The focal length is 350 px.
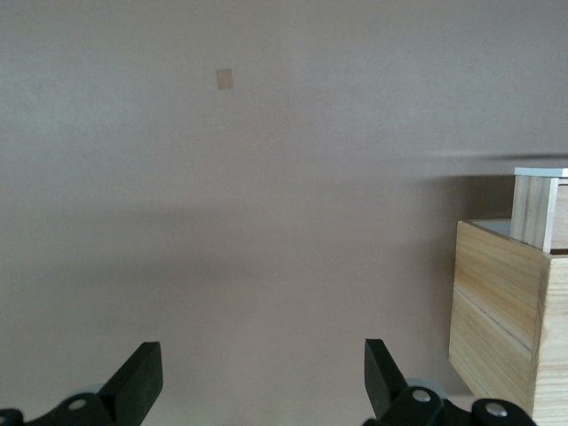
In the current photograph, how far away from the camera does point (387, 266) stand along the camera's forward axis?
1.894 feet

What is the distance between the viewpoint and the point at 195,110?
52.2cm

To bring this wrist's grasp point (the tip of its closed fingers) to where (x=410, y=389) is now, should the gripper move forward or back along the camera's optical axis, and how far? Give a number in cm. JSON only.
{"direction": "back", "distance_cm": 5.4}

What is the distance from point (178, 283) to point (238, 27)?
16.19 inches

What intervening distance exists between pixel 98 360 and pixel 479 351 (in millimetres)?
636

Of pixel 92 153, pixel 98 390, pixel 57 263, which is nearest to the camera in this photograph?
pixel 98 390

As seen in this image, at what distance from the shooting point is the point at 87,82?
0.51 m

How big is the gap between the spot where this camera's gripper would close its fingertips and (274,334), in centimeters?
45.9

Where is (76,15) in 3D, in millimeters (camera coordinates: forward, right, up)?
(495, -305, 292)

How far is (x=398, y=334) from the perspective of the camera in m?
0.60

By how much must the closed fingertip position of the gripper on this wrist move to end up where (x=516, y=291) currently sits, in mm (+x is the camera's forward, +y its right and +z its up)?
(256, 293, -30)

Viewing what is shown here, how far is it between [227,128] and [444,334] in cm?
50.9

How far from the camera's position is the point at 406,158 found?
1.765ft

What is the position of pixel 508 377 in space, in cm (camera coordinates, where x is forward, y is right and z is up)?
(43.5, 28.3, -20.5)

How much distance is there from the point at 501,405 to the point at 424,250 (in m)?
0.51

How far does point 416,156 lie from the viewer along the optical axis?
53.7cm

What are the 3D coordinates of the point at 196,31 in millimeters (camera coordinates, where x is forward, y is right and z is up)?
(498, -132, 270)

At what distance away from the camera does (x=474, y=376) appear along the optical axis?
0.52 metres

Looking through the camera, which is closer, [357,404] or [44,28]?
[44,28]

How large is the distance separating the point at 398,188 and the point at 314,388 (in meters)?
0.39

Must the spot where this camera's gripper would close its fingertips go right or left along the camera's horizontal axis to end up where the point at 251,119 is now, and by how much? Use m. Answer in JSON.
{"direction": "left", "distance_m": 0.043}

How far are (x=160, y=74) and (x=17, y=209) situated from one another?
320mm

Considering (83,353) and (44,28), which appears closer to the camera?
(44,28)

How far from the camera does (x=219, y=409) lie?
63.4cm

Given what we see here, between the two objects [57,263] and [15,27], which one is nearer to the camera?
[15,27]

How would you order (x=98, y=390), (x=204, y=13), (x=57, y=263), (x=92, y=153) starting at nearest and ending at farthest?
(x=98, y=390) < (x=204, y=13) < (x=92, y=153) < (x=57, y=263)

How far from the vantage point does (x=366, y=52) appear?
50.4 centimetres
